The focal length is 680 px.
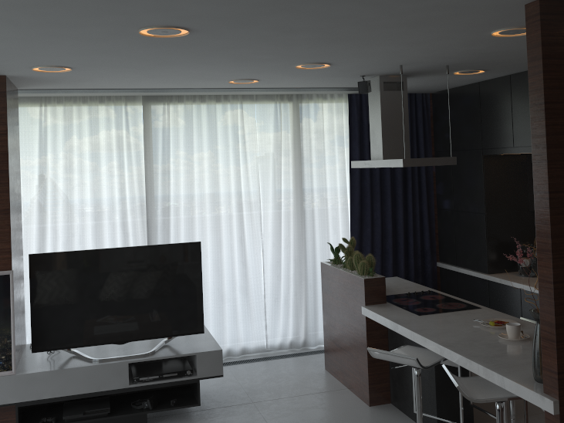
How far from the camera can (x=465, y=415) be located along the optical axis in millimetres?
4664

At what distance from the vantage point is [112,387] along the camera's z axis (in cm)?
499

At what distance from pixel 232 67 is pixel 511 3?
7.28 feet

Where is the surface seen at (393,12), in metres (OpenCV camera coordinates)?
(0.53, -0.94, 3.14)

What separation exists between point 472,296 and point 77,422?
372 centimetres

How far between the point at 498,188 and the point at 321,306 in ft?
6.97

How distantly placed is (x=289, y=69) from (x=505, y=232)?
278 centimetres

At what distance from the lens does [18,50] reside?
150 inches

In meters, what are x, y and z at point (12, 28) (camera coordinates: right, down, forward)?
(-1.28, -0.87, 3.21)

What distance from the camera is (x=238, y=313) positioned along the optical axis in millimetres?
6794

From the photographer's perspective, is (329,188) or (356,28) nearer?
(356,28)

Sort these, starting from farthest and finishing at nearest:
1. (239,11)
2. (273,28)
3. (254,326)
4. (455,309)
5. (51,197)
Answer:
1. (254,326)
2. (51,197)
3. (455,309)
4. (273,28)
5. (239,11)

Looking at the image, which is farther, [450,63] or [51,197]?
[51,197]

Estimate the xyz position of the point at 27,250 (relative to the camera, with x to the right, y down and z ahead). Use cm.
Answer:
(-228, 34, 627)

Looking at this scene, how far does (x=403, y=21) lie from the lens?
336cm

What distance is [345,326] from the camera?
224 inches

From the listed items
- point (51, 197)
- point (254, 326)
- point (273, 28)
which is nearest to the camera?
point (273, 28)

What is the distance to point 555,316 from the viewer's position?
3.04 metres

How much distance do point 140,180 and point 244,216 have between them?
42.3 inches

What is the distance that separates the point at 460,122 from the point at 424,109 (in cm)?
67

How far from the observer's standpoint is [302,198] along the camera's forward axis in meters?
6.87

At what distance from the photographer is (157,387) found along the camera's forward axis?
5080 millimetres

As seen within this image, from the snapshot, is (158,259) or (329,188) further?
(329,188)
